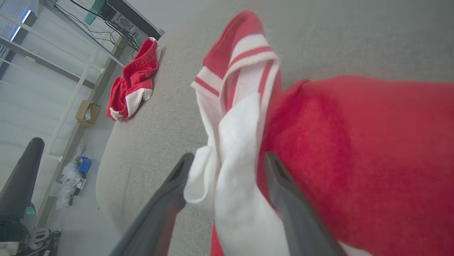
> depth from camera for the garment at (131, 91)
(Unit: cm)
31.1 cm
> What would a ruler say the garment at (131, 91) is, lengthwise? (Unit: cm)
17.3 cm
